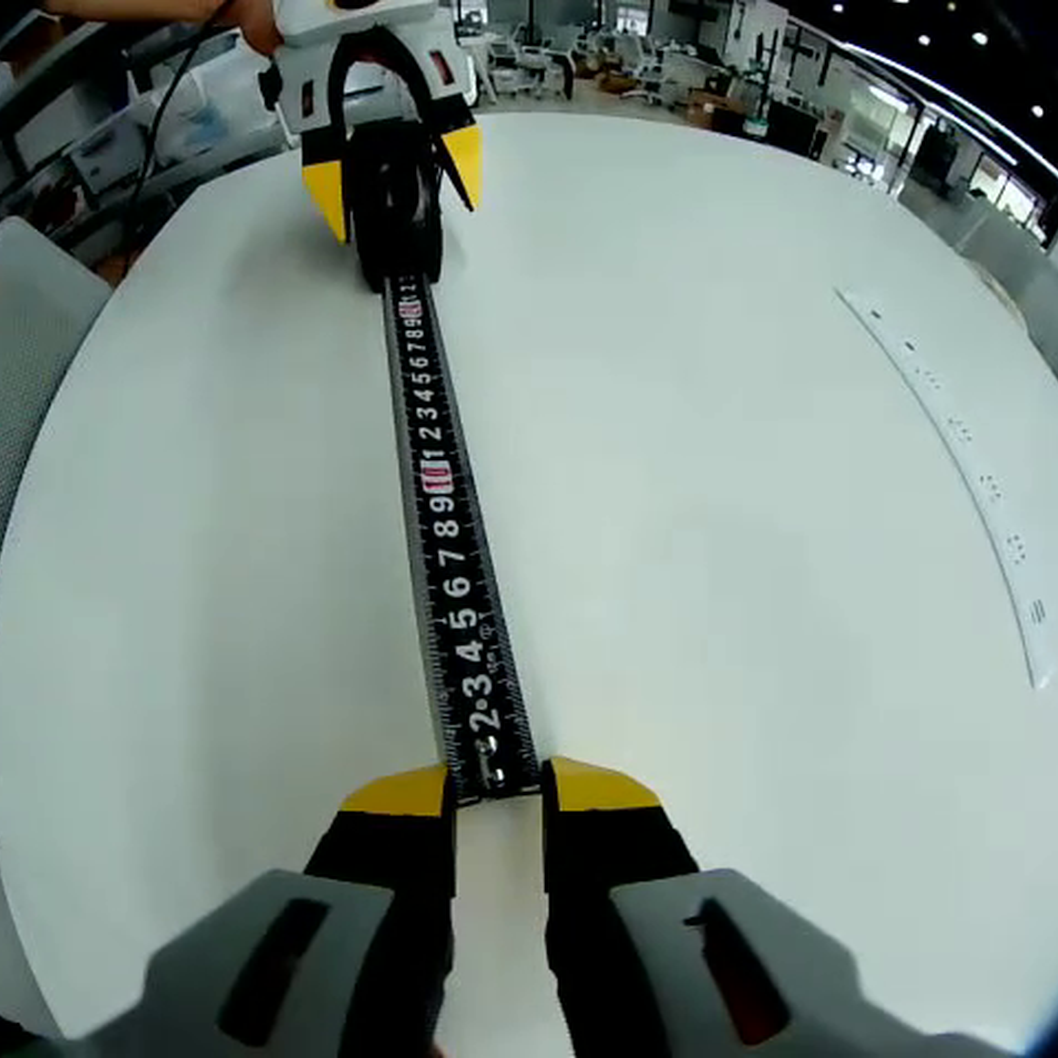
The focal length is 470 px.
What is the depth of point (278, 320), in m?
0.212
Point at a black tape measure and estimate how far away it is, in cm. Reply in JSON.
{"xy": [474, 684], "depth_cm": 12.4}
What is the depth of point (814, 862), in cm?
10.7
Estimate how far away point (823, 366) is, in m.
0.201
